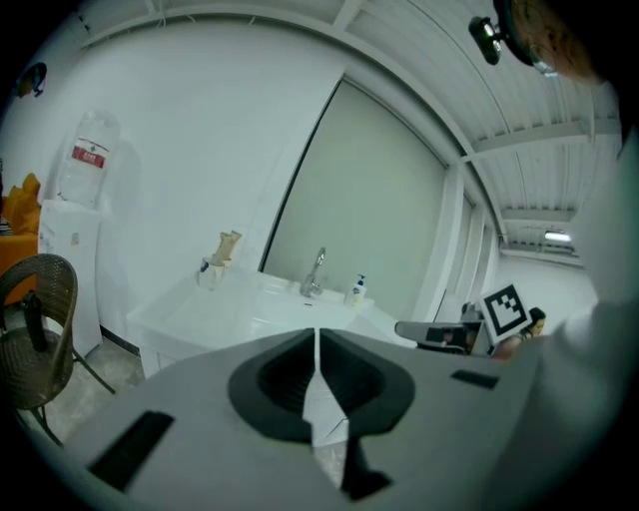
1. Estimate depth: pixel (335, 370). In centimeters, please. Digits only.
8.3
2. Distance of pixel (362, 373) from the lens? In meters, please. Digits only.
0.062
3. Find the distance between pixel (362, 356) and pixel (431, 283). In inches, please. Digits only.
69.1
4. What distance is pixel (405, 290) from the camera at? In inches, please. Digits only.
52.2
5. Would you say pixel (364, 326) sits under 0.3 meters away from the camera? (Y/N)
N
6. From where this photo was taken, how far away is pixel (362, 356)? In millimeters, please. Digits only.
66
